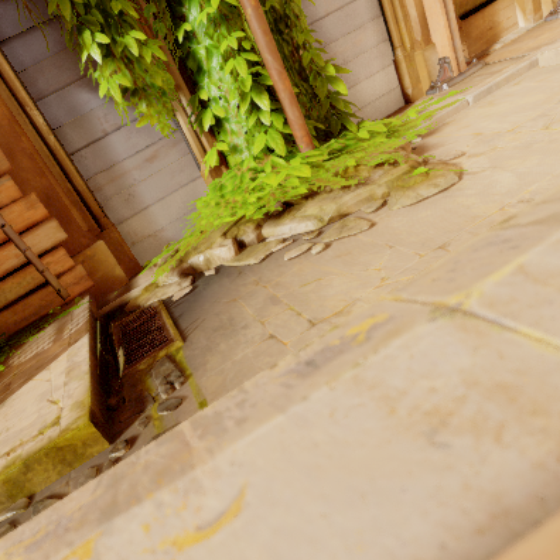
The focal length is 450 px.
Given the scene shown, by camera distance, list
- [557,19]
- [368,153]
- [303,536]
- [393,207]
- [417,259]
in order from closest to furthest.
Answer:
1. [303,536]
2. [417,259]
3. [393,207]
4. [368,153]
5. [557,19]

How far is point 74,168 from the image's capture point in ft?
15.2

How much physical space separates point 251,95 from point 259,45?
47 centimetres

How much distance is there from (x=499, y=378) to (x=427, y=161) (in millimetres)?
4042

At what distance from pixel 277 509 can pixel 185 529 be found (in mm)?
55

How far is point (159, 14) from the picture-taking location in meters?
4.44

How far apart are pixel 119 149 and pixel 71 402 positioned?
3162 mm

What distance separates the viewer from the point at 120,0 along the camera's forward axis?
4172 mm

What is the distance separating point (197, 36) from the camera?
4.59 meters

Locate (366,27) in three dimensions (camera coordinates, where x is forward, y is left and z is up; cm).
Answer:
(596, -103, 305)

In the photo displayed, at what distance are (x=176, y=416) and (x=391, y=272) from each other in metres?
1.51

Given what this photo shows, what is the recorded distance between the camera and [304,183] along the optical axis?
4415 mm

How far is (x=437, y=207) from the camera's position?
3305 millimetres

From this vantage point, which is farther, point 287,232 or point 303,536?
point 287,232

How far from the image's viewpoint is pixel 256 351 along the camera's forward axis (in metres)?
2.62

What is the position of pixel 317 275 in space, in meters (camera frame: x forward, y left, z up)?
(3.17, -0.25, 0.02)

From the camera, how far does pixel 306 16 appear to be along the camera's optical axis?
5.26 meters

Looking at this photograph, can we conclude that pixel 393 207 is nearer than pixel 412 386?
No

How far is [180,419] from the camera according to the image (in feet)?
7.67

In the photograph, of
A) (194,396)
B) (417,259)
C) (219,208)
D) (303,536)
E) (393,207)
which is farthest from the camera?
(219,208)

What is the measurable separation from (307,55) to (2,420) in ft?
15.0

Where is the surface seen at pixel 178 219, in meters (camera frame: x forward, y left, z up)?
(5.31, 1.20, 0.68)

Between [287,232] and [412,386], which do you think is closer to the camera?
[412,386]
